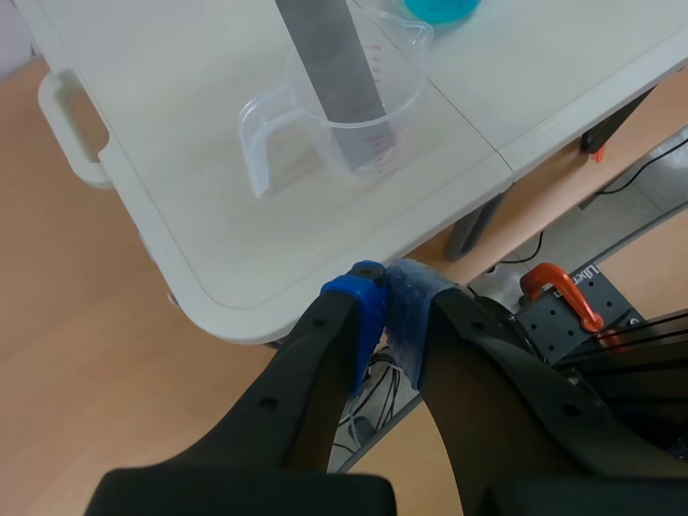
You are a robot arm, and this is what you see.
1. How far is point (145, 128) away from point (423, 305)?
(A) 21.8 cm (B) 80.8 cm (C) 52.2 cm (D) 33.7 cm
(D)
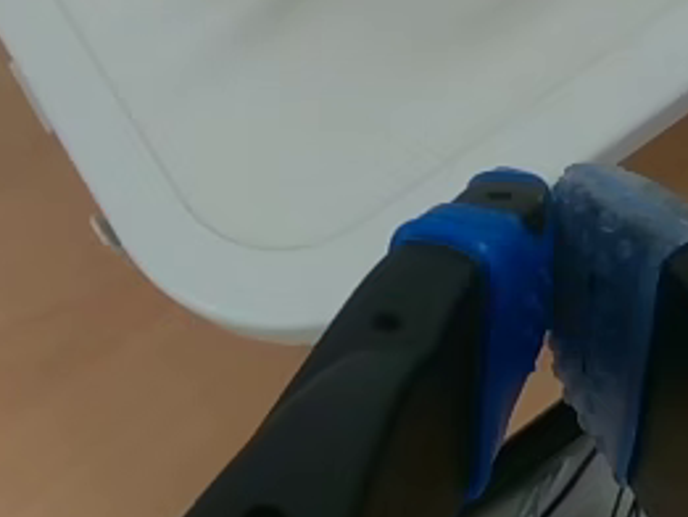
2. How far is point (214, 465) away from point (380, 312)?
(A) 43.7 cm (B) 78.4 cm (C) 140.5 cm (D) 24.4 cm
(A)
